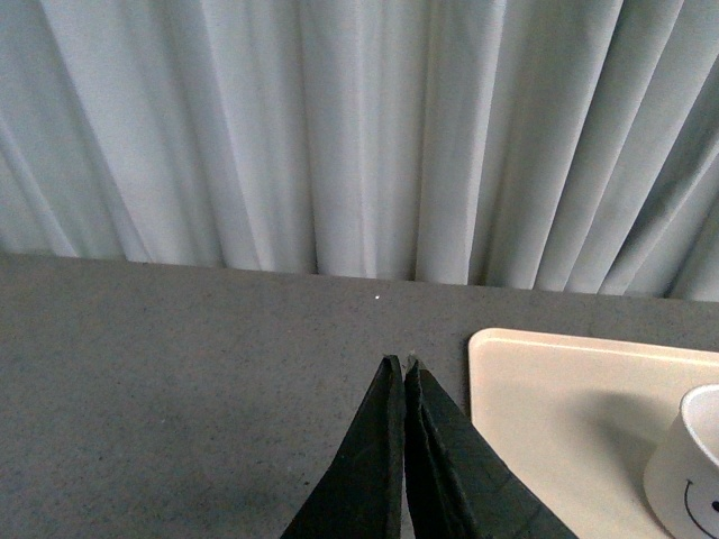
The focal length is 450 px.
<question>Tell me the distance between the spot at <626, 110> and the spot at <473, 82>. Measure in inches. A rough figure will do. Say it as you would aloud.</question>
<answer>Six inches.</answer>
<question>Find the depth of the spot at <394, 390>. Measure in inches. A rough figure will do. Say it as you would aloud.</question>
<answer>Three inches.</answer>
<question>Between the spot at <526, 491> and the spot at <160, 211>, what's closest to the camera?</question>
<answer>The spot at <526, 491>.</answer>
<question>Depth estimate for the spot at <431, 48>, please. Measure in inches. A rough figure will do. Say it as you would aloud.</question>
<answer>Seventeen inches.</answer>
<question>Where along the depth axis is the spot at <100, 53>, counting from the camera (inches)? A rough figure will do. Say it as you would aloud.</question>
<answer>Eighteen inches.</answer>
